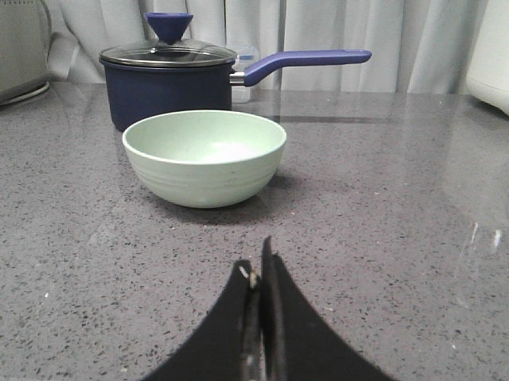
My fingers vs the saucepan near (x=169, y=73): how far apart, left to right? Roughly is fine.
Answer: left 95 millimeters
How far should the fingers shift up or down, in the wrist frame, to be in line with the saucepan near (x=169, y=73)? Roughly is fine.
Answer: up 31 millimeters
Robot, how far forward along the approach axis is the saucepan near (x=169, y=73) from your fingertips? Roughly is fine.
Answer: 358 millimeters
